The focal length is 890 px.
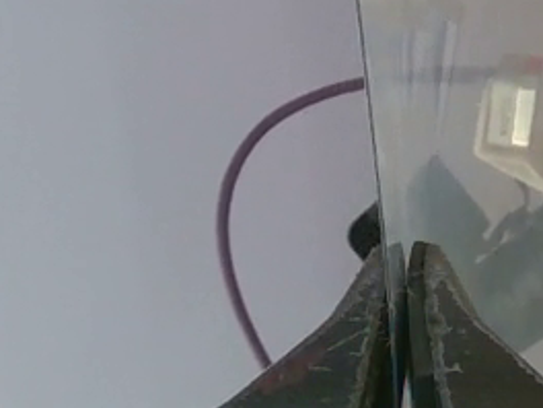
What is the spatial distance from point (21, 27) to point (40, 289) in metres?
0.234

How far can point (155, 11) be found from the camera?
833 mm

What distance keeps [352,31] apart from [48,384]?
41.2 cm

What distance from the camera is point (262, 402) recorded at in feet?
0.282

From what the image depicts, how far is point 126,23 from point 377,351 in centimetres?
77.2

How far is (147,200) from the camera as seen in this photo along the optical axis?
2.727 ft

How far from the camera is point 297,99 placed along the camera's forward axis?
0.819 m

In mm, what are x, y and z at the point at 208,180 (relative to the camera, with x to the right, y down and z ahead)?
(-53, -22, 827)

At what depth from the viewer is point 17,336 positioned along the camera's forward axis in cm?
83.8

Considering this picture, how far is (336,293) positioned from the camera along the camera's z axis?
2.685ft

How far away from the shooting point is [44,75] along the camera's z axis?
84.0cm

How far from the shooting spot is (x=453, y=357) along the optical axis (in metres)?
0.094

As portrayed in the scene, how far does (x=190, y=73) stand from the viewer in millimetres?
830

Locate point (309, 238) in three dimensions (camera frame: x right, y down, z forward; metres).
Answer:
(0.037, 0.030, 0.821)

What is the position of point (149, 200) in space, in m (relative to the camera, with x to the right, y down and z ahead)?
(-0.105, -0.004, 0.831)
